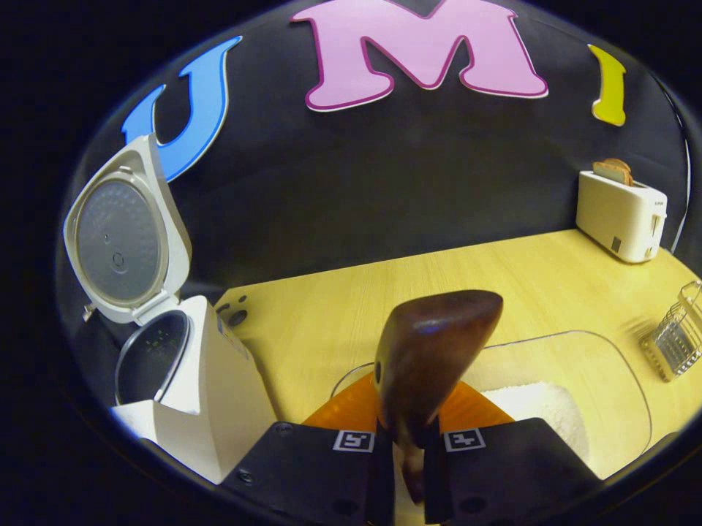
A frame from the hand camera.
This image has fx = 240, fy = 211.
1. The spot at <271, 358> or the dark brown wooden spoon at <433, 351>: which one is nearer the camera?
dark brown wooden spoon at <433, 351>
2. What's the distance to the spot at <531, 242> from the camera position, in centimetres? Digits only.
38.7
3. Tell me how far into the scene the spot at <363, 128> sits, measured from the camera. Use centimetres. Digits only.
27.1
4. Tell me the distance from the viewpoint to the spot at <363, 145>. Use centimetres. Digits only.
29.2
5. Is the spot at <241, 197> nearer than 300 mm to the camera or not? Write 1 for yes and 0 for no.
0
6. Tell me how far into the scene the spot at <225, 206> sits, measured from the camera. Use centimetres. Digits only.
37.3
